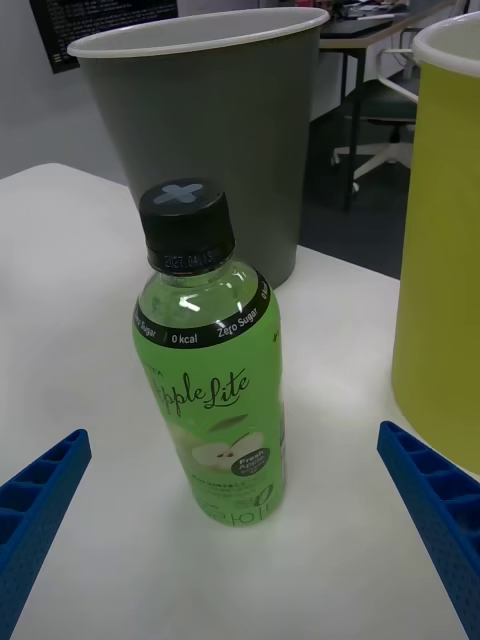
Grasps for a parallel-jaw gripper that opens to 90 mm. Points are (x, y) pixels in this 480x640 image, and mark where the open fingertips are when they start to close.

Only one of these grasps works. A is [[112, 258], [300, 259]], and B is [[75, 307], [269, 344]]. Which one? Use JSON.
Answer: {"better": "A", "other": "slips"}

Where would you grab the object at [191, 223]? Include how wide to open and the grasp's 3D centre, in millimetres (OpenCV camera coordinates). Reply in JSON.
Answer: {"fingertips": [[122, 299], [271, 269]], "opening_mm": 55, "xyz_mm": [-14, -14, 142]}

